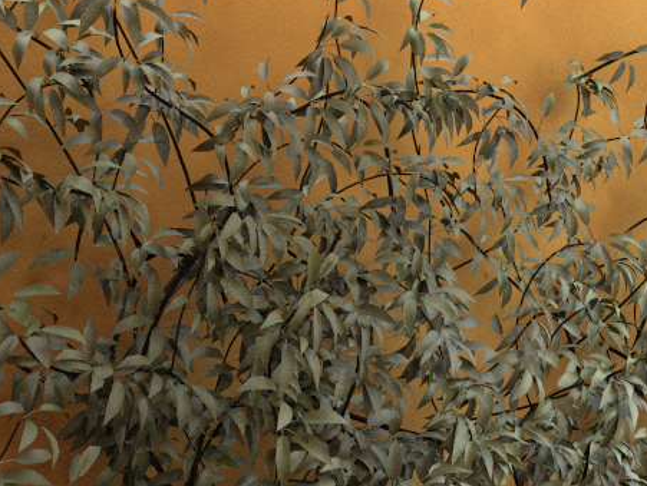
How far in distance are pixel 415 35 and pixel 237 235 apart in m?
0.66

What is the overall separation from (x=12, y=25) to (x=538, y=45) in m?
1.40

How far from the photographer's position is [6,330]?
2104mm

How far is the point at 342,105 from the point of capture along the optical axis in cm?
241

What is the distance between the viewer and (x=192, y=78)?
2.62 m

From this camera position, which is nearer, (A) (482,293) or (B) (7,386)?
(B) (7,386)

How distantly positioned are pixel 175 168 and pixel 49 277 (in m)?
0.34

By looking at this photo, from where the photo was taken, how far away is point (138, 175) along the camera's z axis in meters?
2.54

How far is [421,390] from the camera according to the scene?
2865mm

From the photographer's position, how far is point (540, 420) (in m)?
2.48

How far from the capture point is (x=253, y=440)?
91.0 inches

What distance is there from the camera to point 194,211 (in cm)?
234

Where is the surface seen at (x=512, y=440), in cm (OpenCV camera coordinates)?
(35, 37, 233)

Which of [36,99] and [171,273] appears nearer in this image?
[36,99]

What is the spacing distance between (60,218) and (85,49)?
33 cm

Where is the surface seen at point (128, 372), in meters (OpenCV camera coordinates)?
(-0.32, 0.22, 2.14)

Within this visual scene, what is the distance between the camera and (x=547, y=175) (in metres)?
2.75

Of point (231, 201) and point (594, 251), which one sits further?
point (594, 251)

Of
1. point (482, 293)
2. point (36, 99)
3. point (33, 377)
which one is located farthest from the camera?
point (482, 293)

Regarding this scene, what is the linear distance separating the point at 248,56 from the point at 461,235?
26.0 inches

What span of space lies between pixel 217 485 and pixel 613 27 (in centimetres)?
161

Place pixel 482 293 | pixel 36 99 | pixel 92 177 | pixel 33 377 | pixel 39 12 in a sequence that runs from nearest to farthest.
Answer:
1. pixel 33 377
2. pixel 36 99
3. pixel 39 12
4. pixel 92 177
5. pixel 482 293

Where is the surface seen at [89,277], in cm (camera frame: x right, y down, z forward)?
(-44, 7, 246)
